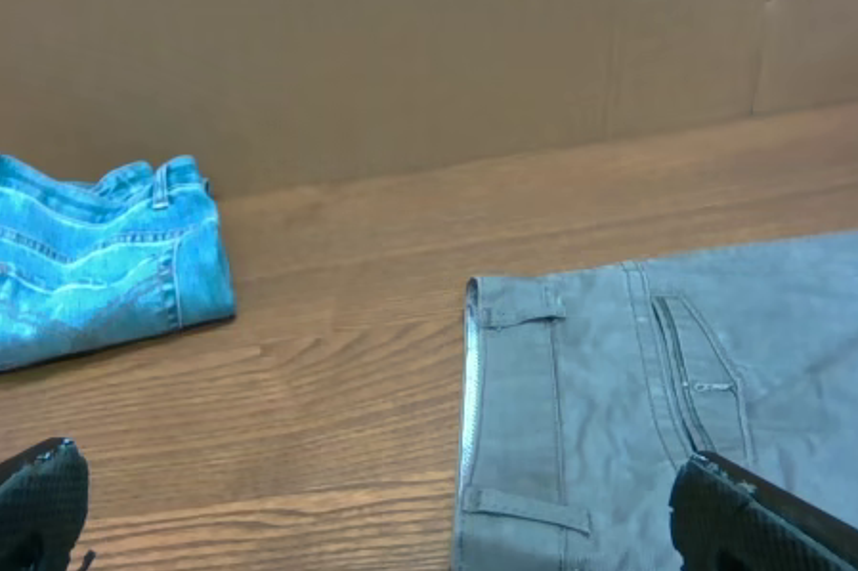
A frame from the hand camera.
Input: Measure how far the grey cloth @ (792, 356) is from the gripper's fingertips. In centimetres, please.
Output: 29.8cm
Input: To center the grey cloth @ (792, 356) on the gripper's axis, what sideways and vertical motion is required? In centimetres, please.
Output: right 20.5cm, down 11.0cm
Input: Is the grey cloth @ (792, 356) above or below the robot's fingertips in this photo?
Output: above
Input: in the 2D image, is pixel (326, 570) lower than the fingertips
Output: yes
